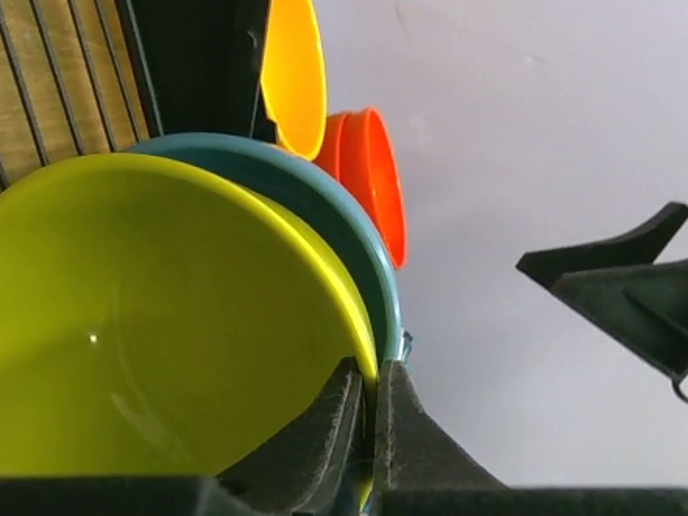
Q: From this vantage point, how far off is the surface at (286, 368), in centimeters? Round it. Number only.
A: 16
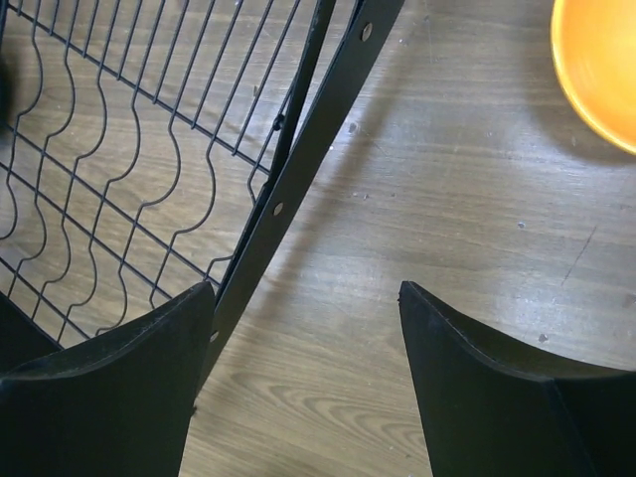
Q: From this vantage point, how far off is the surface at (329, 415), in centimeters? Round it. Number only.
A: 29
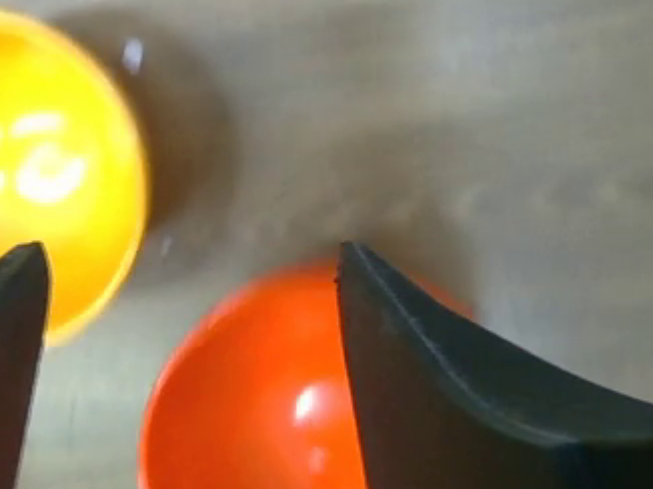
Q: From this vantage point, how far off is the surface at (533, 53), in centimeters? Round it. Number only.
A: 28
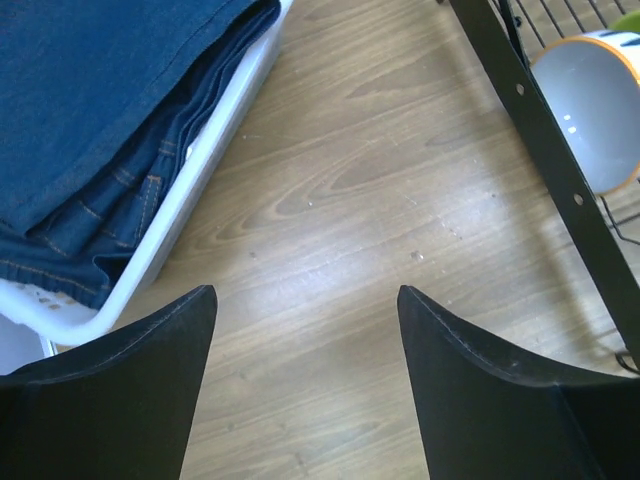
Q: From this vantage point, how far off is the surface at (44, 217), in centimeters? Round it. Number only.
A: 27
